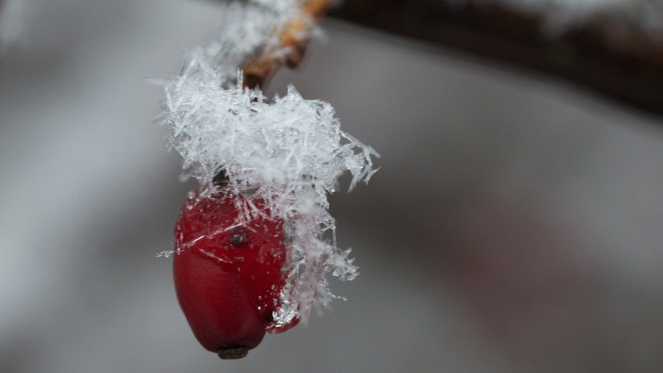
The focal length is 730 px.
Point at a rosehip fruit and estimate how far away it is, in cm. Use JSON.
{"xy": [229, 273], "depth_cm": 5.5}
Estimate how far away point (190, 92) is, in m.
0.055
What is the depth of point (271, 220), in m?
0.054
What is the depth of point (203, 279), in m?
0.055
